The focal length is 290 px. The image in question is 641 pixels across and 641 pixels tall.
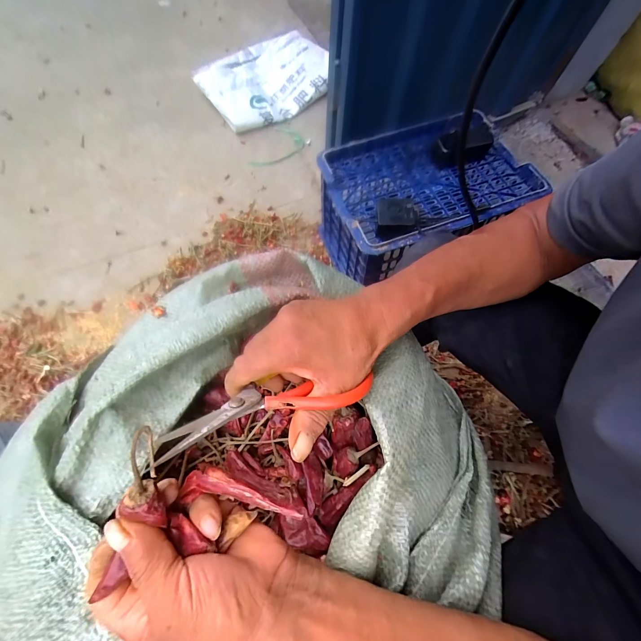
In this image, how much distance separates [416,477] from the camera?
270 millimetres

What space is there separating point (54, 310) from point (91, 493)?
82.8 cm

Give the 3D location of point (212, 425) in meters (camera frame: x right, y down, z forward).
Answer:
(-0.073, 0.071, 0.195)

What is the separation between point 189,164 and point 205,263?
1.463 feet

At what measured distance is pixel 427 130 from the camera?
2.590 ft

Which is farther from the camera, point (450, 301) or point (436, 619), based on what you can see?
point (450, 301)

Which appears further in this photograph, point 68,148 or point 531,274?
point 68,148

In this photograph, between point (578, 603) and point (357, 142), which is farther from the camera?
point (357, 142)

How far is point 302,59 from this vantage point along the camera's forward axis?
1.130m

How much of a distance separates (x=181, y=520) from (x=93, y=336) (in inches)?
31.90

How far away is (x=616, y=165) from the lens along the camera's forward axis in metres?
0.240

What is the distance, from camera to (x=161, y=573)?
0.551ft

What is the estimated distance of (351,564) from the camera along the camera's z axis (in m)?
0.223

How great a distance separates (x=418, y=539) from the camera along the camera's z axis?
27.3cm

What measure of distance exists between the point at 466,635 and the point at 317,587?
0.107 metres

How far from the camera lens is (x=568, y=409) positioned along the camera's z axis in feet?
0.876

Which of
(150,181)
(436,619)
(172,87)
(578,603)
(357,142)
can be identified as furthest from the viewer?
(172,87)

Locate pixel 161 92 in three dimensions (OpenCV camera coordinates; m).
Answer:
(-0.626, -0.898, 1.140)

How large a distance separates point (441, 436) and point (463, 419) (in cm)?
6.2

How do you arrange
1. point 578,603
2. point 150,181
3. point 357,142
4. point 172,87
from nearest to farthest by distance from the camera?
point 578,603, point 357,142, point 150,181, point 172,87

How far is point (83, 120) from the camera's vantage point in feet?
3.641

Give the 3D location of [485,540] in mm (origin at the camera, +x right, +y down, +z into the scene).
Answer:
(148, 197, 260)

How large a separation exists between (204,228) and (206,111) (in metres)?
0.537
